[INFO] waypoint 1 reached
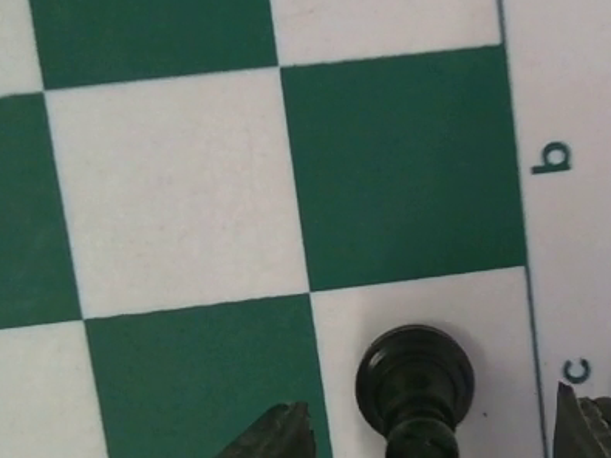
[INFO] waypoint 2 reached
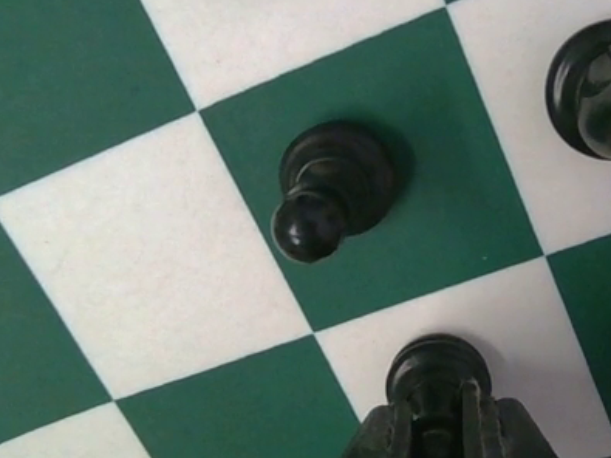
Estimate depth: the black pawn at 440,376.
4 inches
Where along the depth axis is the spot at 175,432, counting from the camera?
5 inches
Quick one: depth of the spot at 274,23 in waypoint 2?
3 inches
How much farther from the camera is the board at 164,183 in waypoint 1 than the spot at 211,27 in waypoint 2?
1 inch
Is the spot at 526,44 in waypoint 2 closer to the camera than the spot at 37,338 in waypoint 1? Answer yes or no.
yes
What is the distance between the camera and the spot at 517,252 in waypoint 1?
4 inches
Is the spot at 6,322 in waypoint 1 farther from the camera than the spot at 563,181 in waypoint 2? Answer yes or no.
yes
